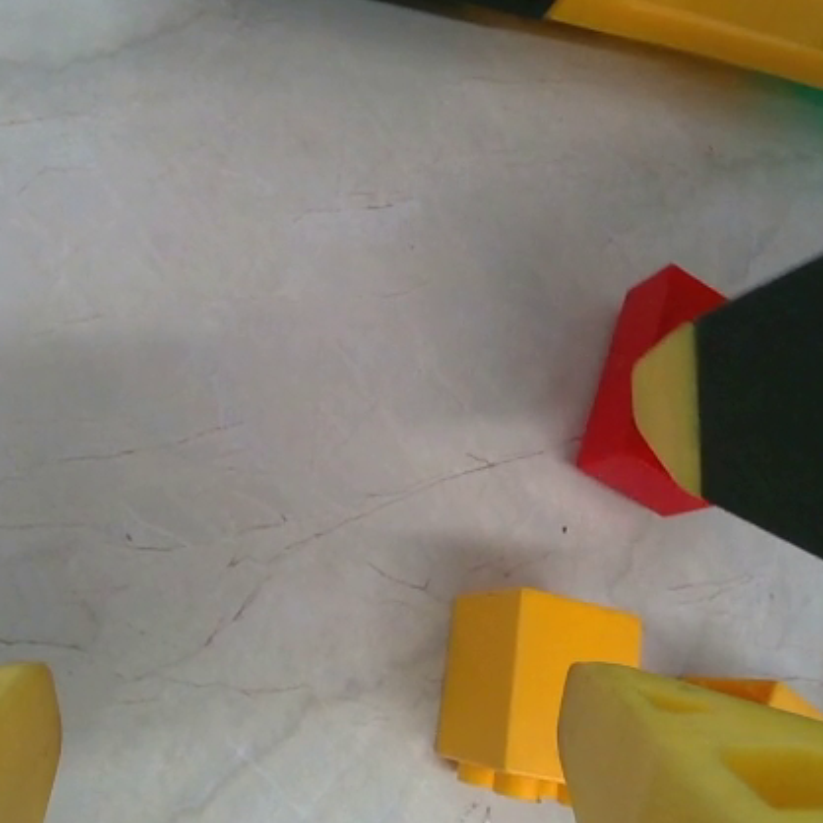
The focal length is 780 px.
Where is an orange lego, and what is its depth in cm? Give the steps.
Pixel: (536, 686)
Edges: (506, 793), (556, 595)
Size in pixels = √((556 - 506)² + (793 - 595)²) = 204 px
Real size ≈ 4.3 cm
Depth = focal length × real size / size in pixels = 780 × 4.3 / 204 = 16.4 cm
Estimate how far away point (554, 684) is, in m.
0.17
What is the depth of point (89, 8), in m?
0.21
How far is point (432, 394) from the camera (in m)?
0.21
